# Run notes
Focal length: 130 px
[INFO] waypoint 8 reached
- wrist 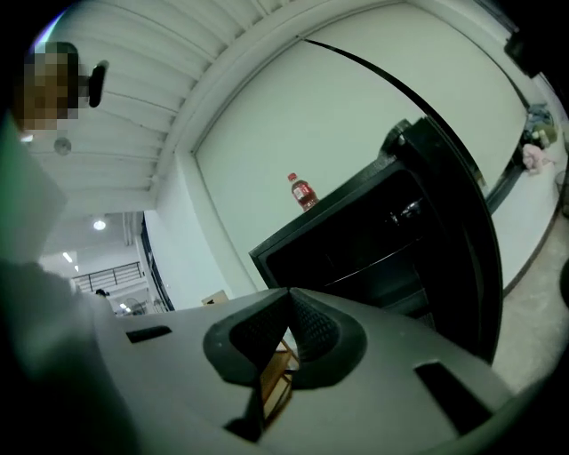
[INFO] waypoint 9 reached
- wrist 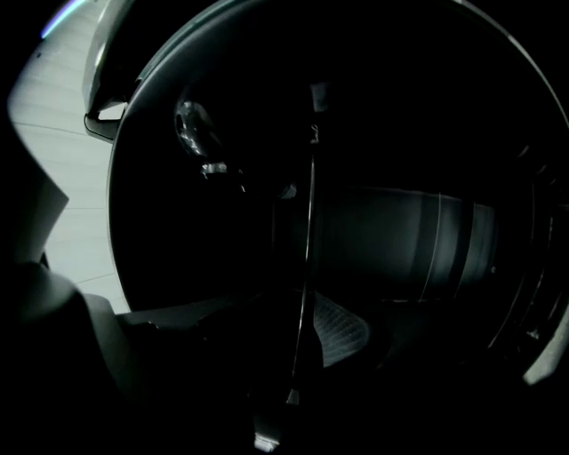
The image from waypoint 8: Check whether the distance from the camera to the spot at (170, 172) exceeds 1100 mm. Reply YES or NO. YES.
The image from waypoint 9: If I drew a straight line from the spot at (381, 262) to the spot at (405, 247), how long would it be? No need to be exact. About 67 mm.
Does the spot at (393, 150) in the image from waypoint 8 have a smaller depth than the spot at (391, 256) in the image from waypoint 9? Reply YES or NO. YES.
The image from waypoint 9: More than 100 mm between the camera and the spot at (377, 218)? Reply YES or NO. YES.
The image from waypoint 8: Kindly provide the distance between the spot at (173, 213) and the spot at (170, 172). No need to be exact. About 559 mm.
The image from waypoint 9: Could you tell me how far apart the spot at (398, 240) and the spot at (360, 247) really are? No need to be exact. About 90 mm.
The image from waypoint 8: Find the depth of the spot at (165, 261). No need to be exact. About 1716 mm.
